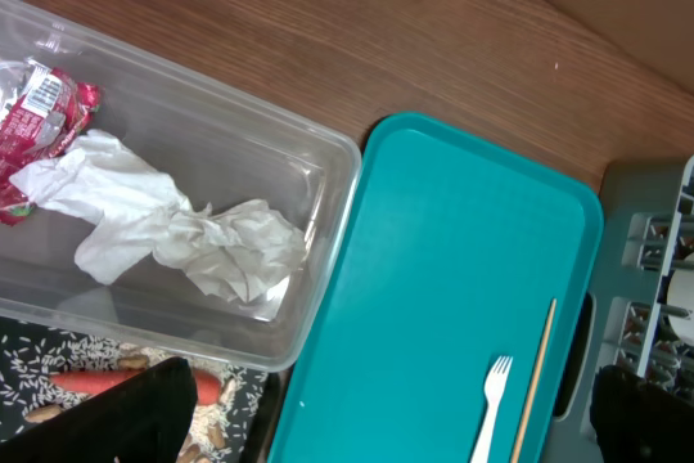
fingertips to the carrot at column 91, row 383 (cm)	37.1
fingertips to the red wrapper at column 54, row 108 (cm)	34.1
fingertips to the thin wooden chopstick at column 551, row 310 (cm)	44.6
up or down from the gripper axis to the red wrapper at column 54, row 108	up
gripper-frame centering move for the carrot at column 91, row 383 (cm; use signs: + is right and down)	-25.5, 19.5
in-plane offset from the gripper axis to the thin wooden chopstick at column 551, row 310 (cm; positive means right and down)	18.6, 22.9
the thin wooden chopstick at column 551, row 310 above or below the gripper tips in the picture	above
